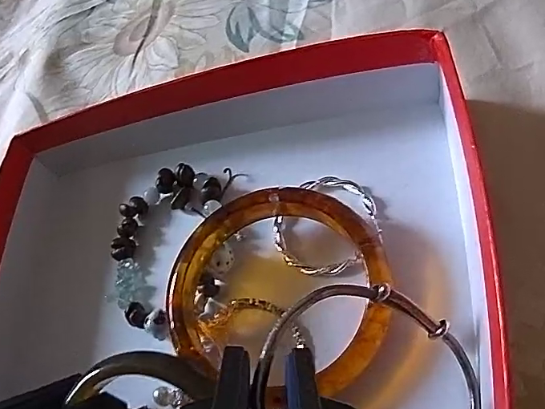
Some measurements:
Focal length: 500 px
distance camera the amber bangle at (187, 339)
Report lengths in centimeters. 16.4
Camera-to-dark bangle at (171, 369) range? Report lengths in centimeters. 15.2
